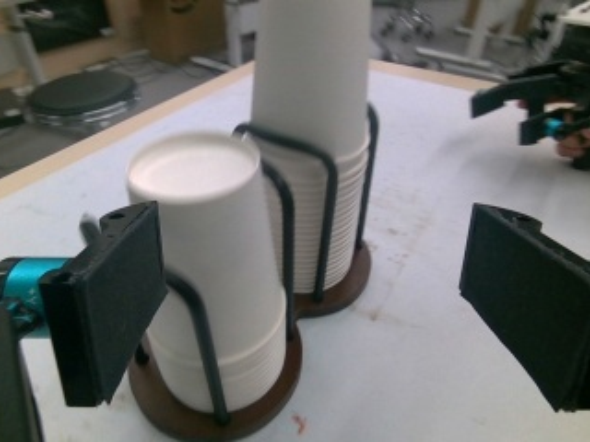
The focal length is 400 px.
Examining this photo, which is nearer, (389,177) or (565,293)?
(565,293)

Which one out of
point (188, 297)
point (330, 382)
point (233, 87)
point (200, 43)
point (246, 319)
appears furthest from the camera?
point (200, 43)

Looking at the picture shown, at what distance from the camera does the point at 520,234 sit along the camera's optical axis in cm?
8.6

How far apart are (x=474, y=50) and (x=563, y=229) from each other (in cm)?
266.2

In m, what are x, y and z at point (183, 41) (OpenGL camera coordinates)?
(-0.679, 1.093, -2.394)

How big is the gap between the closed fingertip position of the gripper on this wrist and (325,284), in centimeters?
17.7

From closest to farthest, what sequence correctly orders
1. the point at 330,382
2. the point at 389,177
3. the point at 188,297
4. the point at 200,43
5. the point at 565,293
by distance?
the point at 565,293 → the point at 188,297 → the point at 330,382 → the point at 389,177 → the point at 200,43

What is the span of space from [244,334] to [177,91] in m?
2.19

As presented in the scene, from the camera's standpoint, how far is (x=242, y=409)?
219mm

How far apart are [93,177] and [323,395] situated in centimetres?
32.8

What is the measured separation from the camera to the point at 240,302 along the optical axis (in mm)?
177

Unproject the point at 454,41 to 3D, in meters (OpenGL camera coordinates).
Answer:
(1.186, 1.342, -3.026)

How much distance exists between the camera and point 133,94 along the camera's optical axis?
3.789 ft

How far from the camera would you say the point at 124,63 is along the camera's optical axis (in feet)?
8.19

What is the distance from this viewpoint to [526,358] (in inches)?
3.30

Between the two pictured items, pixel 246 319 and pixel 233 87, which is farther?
pixel 233 87

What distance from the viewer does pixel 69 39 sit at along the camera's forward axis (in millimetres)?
2206

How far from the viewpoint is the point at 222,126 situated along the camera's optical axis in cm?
51.8

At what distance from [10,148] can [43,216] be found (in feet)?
5.23

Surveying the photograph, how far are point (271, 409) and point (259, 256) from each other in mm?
101

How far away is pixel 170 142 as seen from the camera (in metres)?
0.17

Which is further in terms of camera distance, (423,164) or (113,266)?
(423,164)

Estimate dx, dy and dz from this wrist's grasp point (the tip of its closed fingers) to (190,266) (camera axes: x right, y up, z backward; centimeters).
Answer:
(-4.5, -1.0, -4.1)

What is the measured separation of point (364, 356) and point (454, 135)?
0.35 meters

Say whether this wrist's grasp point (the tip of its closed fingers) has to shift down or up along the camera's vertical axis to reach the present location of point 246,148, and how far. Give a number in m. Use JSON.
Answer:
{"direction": "up", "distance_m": 0.038}

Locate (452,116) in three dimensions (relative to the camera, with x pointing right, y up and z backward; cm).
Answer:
(21.4, 14.2, -55.4)

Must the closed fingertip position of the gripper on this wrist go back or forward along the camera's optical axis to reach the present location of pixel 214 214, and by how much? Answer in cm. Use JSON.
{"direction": "forward", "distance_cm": 3.3}
